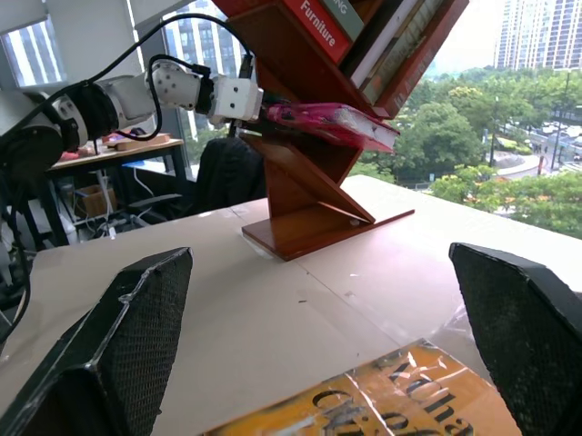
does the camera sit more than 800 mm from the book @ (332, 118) No
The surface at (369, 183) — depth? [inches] Around 32.1 in.
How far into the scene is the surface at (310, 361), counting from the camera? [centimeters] It's about 31.9 cm away.
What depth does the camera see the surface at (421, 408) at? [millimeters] 246 mm from the camera.
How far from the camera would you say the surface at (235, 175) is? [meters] About 1.055 m from the camera.
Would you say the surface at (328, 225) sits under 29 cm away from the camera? No
